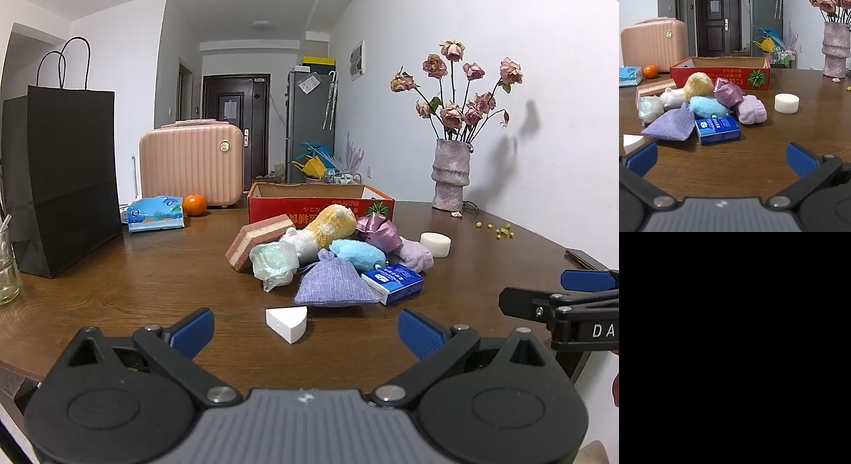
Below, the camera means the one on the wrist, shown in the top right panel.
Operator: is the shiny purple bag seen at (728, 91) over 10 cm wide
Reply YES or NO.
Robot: NO.
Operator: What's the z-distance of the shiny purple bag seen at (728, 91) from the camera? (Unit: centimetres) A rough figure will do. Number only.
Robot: 41
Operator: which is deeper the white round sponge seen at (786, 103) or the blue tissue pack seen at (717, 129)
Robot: white round sponge
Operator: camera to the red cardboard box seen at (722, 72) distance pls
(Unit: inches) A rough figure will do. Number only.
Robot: 24
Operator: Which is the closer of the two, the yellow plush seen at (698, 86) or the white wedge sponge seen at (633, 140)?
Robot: white wedge sponge
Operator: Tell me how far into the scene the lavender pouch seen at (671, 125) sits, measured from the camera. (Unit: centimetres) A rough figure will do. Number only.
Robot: 34
